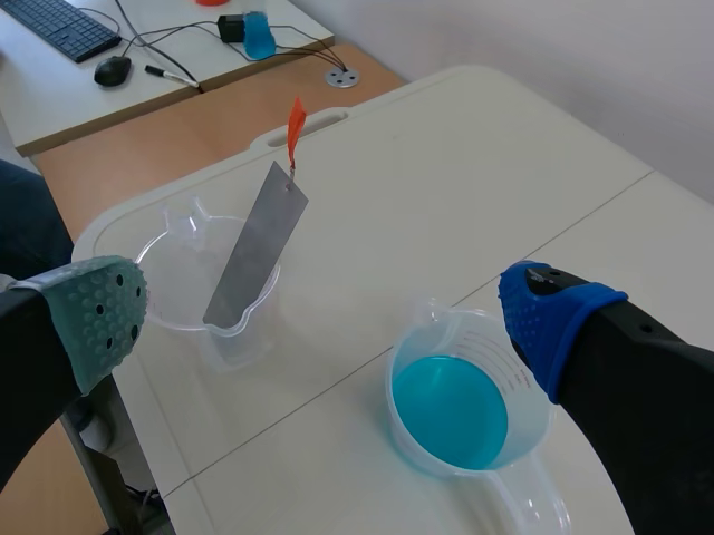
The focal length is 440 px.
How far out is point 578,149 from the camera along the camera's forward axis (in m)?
0.475

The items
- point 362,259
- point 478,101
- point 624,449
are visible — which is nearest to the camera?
point 624,449

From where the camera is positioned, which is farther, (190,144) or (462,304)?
(190,144)

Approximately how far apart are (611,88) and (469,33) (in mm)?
262

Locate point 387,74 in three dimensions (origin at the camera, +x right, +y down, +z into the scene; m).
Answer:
(0.052, -0.412, 0.936)

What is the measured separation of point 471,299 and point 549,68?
1.542ft

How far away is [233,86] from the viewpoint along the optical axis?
0.900 m

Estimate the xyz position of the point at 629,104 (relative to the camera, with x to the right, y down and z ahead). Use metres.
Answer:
(0.360, -0.218, 0.583)

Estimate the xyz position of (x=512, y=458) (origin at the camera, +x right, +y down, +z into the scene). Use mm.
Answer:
(81, 106, 236)

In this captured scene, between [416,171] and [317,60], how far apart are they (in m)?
0.637

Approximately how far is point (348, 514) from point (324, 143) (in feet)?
1.158

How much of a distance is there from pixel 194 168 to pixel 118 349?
28.78 inches

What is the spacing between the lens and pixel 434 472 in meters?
0.283

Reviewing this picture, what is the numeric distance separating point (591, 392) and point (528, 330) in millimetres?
20

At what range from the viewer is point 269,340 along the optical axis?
344mm

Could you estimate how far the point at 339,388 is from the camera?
324 mm

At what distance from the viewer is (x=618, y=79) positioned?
578 mm

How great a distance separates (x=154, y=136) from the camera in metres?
0.809

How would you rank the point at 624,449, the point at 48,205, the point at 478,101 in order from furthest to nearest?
1. the point at 48,205
2. the point at 478,101
3. the point at 624,449

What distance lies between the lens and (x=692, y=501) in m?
0.062

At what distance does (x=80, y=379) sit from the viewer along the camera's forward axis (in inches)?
3.57

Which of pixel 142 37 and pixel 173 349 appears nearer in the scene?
pixel 173 349

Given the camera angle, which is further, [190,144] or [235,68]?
[235,68]
